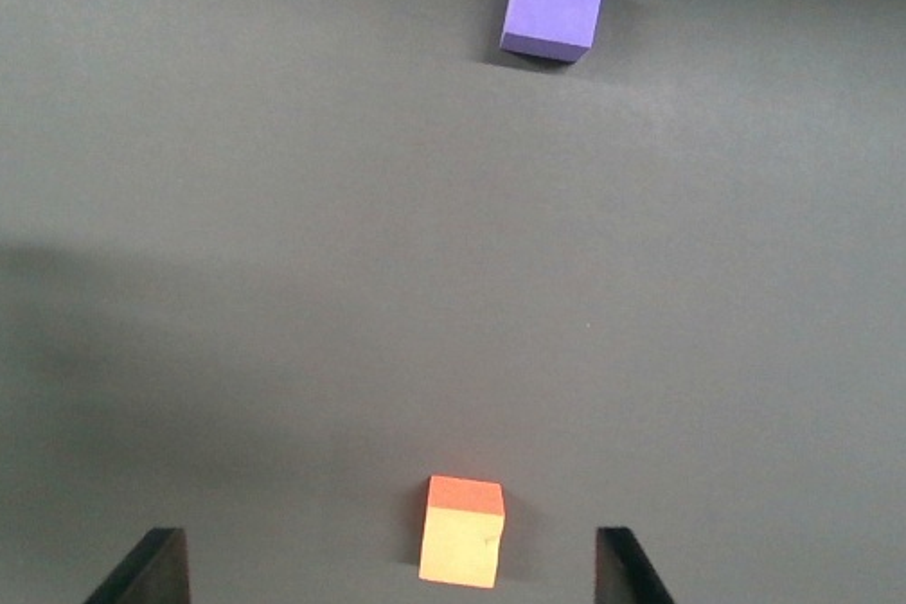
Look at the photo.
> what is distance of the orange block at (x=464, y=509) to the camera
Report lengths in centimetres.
54.0 cm.
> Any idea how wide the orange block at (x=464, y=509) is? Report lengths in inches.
2.3 in, roughly.
